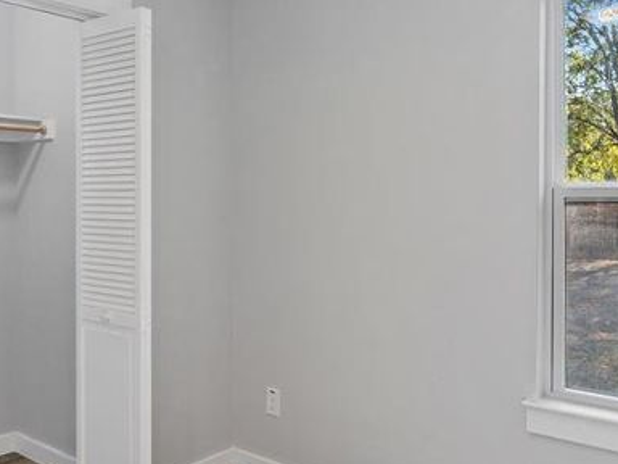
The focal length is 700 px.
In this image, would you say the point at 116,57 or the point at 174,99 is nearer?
the point at 116,57

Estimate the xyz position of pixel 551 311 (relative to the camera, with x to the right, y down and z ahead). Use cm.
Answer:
(85, 28, 264)

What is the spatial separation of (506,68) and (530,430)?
131 centimetres

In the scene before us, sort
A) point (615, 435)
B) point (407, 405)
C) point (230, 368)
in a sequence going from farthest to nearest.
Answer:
1. point (230, 368)
2. point (407, 405)
3. point (615, 435)

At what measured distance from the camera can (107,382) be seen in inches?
108

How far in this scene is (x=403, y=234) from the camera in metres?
2.93

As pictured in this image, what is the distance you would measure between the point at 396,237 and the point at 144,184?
3.49ft

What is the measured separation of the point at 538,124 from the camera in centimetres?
259

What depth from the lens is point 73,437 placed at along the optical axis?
131 inches

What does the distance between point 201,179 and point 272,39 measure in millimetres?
755

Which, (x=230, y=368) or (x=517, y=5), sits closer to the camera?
(x=517, y=5)

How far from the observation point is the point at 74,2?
106 inches

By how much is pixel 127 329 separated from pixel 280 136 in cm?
120

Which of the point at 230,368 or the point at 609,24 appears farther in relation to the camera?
the point at 230,368

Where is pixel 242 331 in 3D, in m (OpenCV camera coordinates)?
(-0.35, 0.50, 3.53)

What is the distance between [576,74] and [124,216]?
68.2 inches

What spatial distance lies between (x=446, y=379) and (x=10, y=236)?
2.31 m

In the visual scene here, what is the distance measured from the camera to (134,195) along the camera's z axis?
8.54ft

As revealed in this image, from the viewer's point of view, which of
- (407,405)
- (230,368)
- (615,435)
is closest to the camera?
(615,435)

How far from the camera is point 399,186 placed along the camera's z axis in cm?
293

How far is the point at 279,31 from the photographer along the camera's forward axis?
10.9 feet

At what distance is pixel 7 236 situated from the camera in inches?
140

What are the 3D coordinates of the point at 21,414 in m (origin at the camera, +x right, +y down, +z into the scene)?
(-1.54, 0.97, 3.61)
